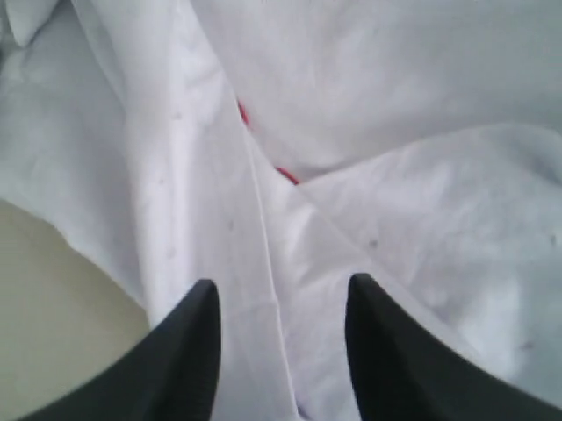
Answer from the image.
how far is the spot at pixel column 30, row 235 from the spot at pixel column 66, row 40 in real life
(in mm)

Looks like 120 mm.

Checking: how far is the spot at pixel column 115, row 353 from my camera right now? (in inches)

I'd estimate 9.9 in.

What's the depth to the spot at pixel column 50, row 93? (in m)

Approximately 0.260 m.

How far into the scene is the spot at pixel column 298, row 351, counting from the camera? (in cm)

Roughly 21.4 cm.

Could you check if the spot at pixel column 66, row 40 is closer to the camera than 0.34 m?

yep

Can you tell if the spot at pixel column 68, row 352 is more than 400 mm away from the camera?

nope

